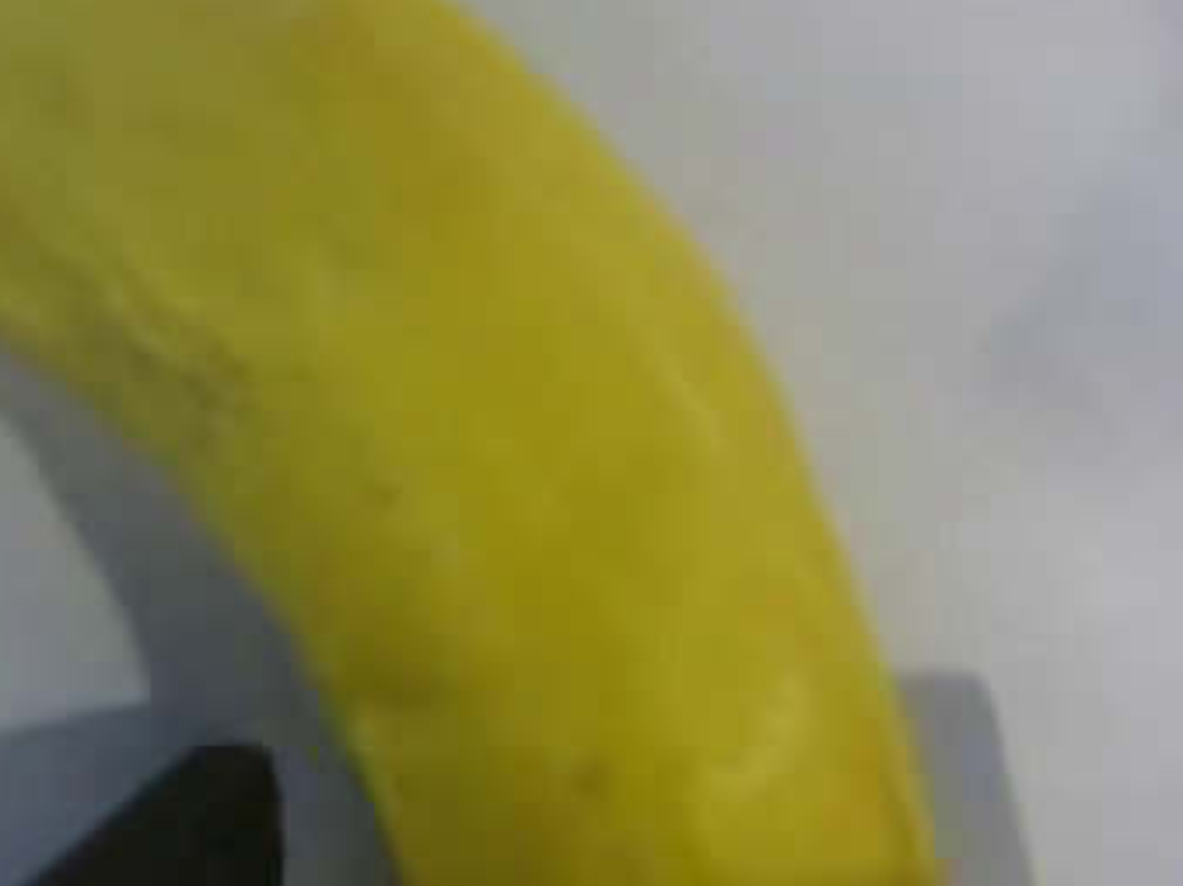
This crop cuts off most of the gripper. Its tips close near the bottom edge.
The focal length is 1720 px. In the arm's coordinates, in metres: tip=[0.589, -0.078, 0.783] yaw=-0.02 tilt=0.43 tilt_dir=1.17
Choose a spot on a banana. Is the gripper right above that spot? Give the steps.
Banana: at (22, 47)
Going straight down, the gripper lands at: (746, 861)
Gap right in the picture ≈ -0.045 m
Gap up in the picture ≈ 0.051 m
Picture right, in the arm's axes = (cos(yaw), sin(yaw)) = (cos(-0.02), sin(-0.02)) = (1.000, -0.020)
Picture up, in the arm's axes = (-sin(yaw), cos(yaw)) = (0.020, 1.000)
Move = gap right × picture right + gap up × picture up = -0.045 × (1.000, -0.020) + 0.051 × (0.020, 1.000) = (-0.044, 0.052) m
Target = tip + move = (0.589, -0.078) + (-0.044, 0.052) = (0.545, -0.026) m
Distance to move = √((-0.044)² + 0.052²) = 0.068 m
Lined up (within 0.02 m)? 0.068 ≥ 0.02, so no
